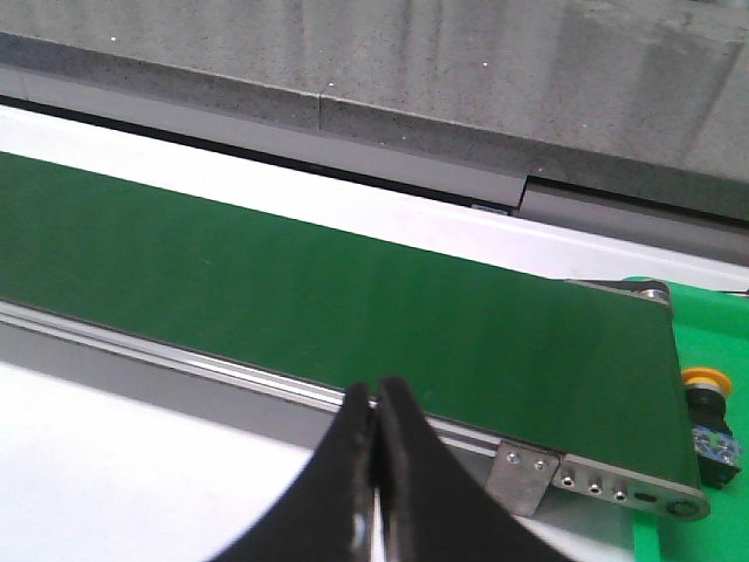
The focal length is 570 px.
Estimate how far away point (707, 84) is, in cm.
70.0
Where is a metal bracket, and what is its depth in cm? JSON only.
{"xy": [523, 468], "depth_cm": 33.8}
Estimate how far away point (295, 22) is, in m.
0.721
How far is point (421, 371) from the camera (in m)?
0.361
